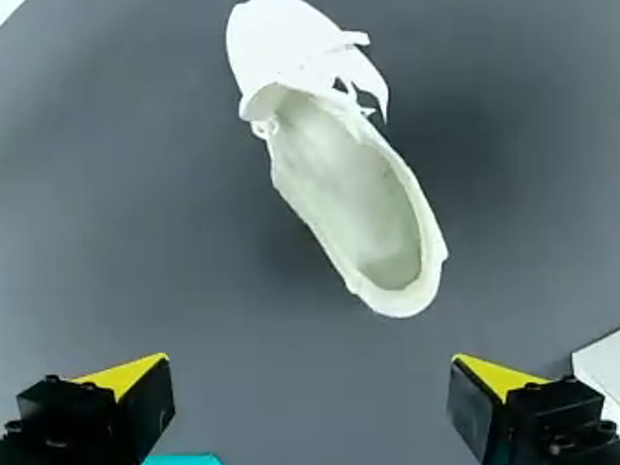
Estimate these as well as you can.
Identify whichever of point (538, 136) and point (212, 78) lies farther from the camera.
Point (212, 78).

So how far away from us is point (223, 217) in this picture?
0.363 meters.

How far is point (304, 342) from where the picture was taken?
0.362 meters.

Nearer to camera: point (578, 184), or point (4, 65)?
Point (578, 184).

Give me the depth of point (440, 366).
0.340 meters.

